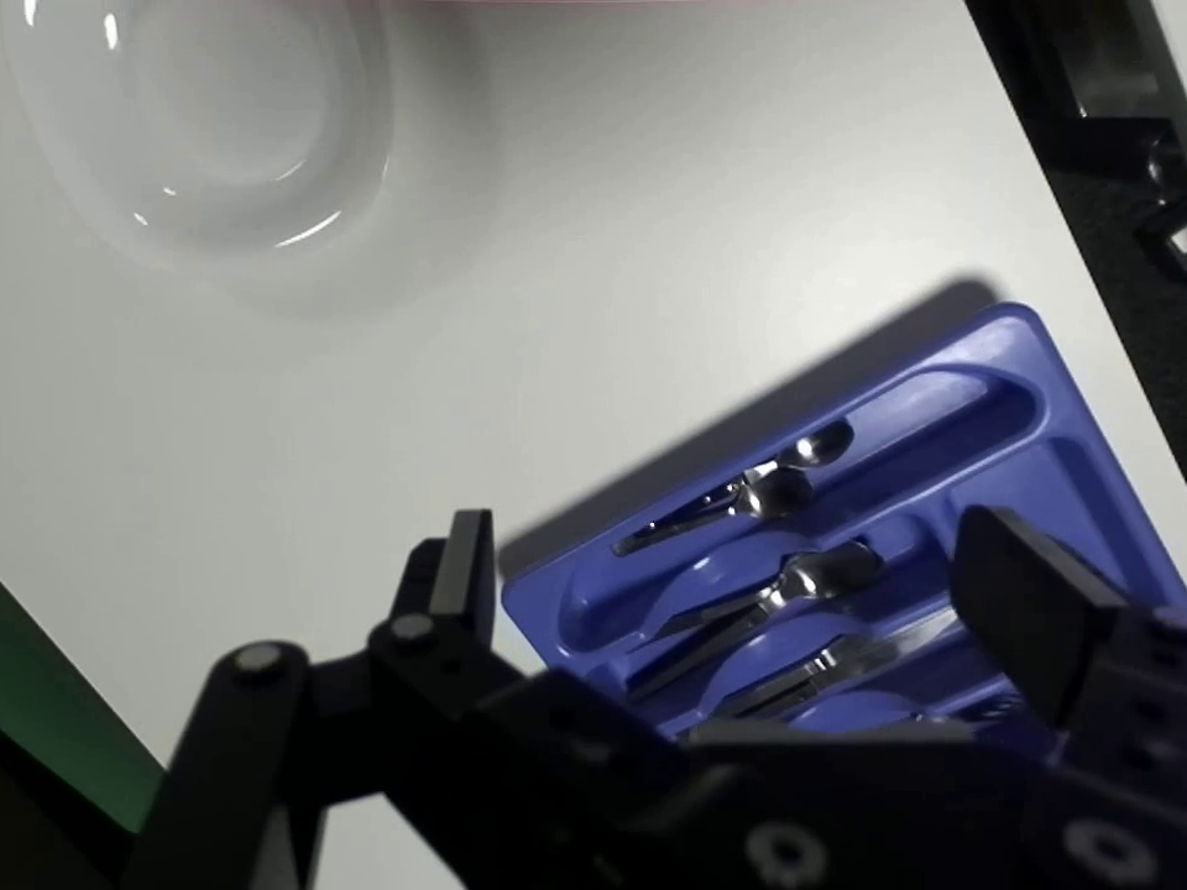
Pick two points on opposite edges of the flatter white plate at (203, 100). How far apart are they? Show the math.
True span ≈ 19.6 cm
Edges: (38, 138), (386, 138)
Span in pixels = 386 − 38 = 348 px
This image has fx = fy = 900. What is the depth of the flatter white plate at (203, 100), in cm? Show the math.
Distance = focal length × true span ÷ span in pixels = 900 × 19.6 ÷ 348 = 50.7 cm
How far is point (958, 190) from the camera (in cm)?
46.3
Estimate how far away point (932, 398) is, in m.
0.491
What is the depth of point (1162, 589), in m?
0.492
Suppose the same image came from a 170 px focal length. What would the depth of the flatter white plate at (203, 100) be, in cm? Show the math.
Distance = focal length × true span ÷ span in pixels = 170 × 19.6 ÷ 348 = 9.6 cm
